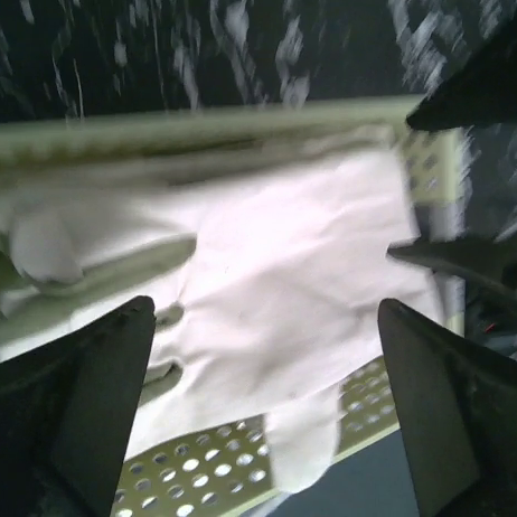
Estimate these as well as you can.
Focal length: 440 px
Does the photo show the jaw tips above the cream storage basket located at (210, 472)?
Yes.
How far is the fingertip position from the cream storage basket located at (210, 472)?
About 16.1 cm.
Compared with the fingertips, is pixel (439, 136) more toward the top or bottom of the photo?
Top.
